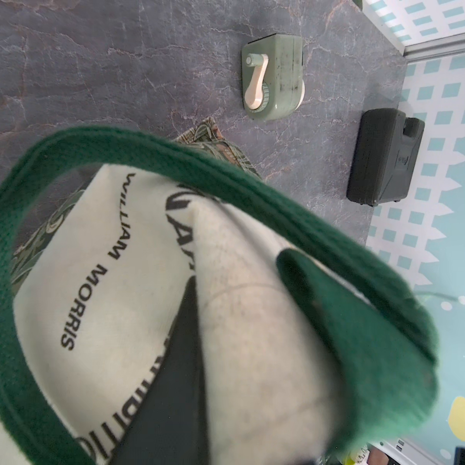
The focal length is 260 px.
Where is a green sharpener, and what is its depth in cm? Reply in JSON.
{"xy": [272, 55], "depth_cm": 35.2}
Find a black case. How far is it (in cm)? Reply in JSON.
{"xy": [389, 138], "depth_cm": 58.5}
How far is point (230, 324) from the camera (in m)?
0.07
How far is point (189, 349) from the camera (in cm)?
6.7
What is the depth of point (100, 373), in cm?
12.9
